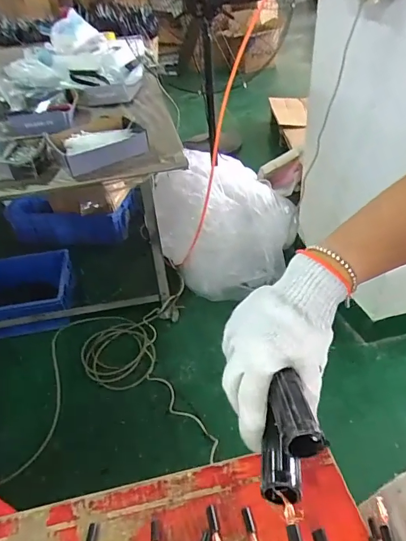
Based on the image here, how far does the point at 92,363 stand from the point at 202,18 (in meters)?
1.34

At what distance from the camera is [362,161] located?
1.51 metres

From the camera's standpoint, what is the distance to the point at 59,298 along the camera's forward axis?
66.02 inches

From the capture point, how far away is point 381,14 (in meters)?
1.02

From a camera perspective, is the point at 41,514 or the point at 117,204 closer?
the point at 41,514

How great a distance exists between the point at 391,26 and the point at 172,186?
860mm

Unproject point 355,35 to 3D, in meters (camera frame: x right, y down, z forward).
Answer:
(0.385, -0.594, 1.050)

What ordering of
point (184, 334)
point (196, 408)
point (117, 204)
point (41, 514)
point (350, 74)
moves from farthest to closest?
point (117, 204) → point (184, 334) → point (196, 408) → point (350, 74) → point (41, 514)

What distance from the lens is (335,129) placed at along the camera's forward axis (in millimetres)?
1346

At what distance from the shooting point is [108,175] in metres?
1.12

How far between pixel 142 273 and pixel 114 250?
18.5cm

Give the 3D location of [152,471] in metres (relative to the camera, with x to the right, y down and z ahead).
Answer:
(-0.155, 0.621, 1.287)

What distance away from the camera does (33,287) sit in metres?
1.86

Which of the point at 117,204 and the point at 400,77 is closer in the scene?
the point at 400,77

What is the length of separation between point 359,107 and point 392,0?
31.7 cm

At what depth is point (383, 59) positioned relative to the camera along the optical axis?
1154 mm

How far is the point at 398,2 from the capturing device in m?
1.02

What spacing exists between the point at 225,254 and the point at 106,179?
0.65m

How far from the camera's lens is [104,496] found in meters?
0.49

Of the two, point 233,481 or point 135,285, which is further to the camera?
point 135,285

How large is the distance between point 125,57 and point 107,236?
32.36 inches

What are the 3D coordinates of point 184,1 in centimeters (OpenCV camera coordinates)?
(-6.8, -97.5, 151.0)

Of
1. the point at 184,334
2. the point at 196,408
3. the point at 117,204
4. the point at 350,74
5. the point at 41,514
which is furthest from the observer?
the point at 117,204
